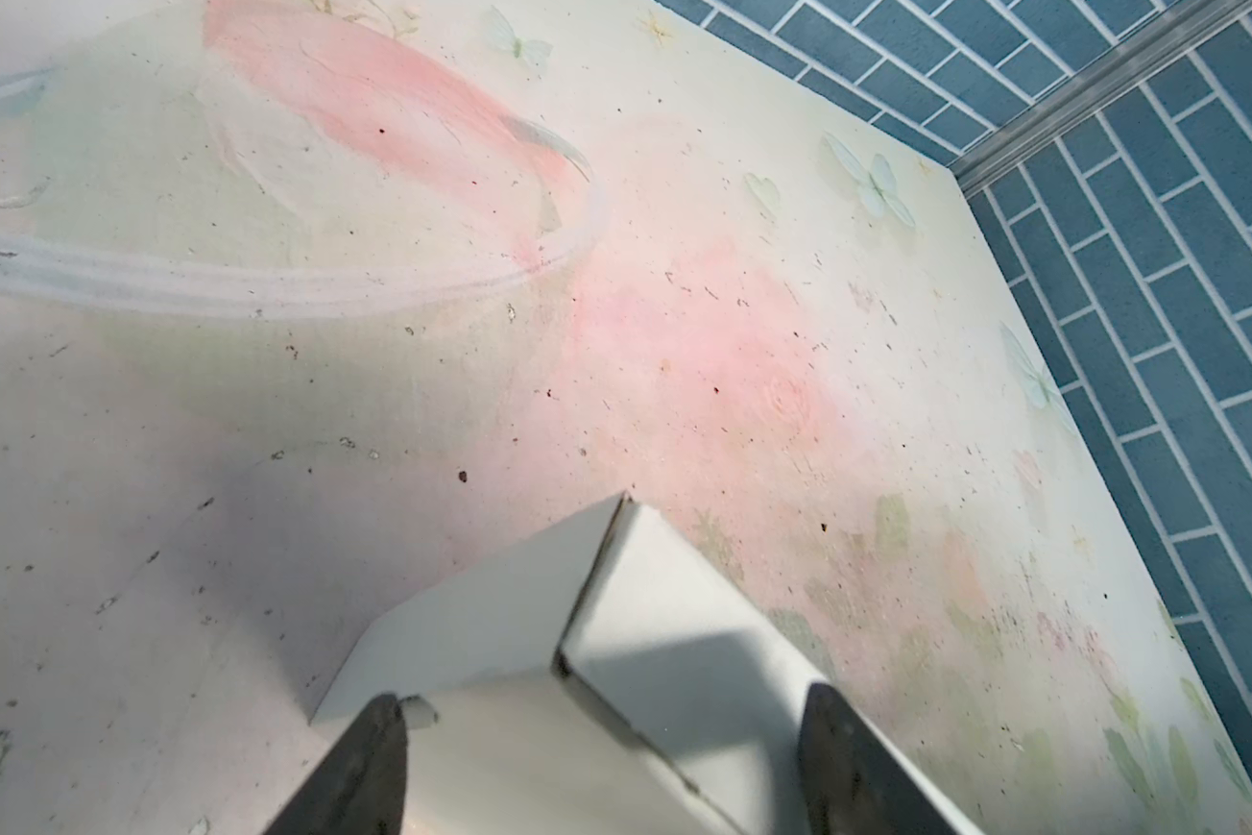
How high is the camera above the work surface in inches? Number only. 8.3
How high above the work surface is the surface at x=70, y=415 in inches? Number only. 0.0
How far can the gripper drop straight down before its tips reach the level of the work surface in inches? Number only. 4.8
